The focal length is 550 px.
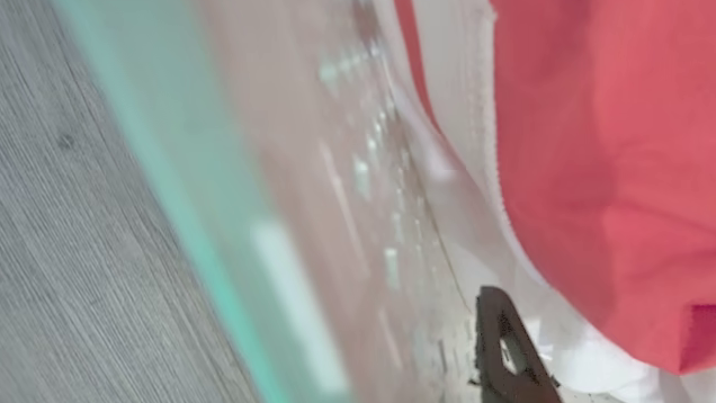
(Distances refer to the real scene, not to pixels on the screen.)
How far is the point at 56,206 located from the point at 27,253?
42 millimetres

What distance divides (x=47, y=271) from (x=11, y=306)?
40 mm

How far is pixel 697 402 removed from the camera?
14.4 cm

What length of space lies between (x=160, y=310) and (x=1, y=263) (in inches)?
4.18

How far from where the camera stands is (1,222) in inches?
15.92

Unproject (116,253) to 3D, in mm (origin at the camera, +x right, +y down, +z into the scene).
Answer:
(-160, 36, 405)

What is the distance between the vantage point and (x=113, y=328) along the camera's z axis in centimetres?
42.2

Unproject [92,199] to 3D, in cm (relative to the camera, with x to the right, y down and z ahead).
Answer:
(-17.0, 0.0, 39.5)

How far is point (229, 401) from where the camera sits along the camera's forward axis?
0.437 metres

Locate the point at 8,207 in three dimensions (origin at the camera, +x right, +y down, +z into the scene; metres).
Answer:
(-0.225, 0.005, 0.401)

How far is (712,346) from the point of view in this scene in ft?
0.428

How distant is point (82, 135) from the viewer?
15.06 inches

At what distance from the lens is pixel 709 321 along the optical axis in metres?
0.133

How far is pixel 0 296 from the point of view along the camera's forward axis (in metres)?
0.421

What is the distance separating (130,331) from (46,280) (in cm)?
6.3

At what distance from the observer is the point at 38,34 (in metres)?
0.368
